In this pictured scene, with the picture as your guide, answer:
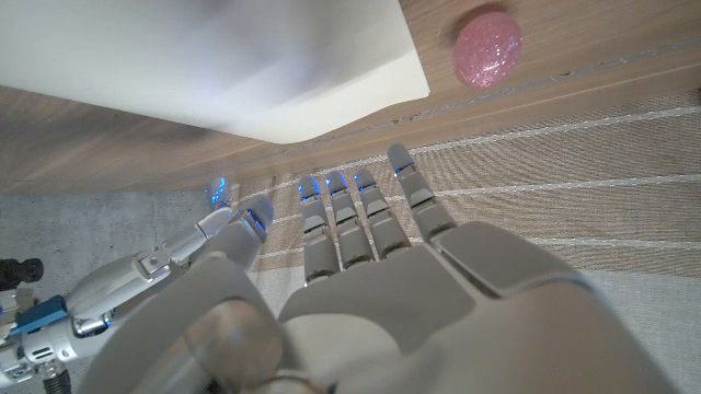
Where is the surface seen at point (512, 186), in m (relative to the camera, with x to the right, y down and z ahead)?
(0.372, -0.033, 0.546)

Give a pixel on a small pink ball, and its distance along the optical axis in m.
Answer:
(489, 44), 0.150 m

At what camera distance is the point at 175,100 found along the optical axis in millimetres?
211

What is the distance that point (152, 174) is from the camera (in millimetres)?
550

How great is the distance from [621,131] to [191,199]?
1.231 metres

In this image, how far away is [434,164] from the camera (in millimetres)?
618

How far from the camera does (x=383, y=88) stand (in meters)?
0.247

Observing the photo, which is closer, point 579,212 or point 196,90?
point 196,90

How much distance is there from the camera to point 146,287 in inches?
7.58

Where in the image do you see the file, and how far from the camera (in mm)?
(219, 66), 170 mm

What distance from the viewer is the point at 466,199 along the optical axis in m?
0.592

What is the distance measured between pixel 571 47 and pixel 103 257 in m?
1.083

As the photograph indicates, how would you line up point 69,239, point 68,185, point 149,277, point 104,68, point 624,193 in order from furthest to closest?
point 69,239 > point 68,185 > point 624,193 > point 149,277 > point 104,68

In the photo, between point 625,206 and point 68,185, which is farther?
point 68,185

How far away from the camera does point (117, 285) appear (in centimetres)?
18.3

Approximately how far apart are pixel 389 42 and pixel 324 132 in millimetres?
206

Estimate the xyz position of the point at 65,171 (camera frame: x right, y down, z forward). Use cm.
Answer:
(-49.0, -5.1, 43.0)

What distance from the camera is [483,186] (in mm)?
572

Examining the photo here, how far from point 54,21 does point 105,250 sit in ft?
2.838
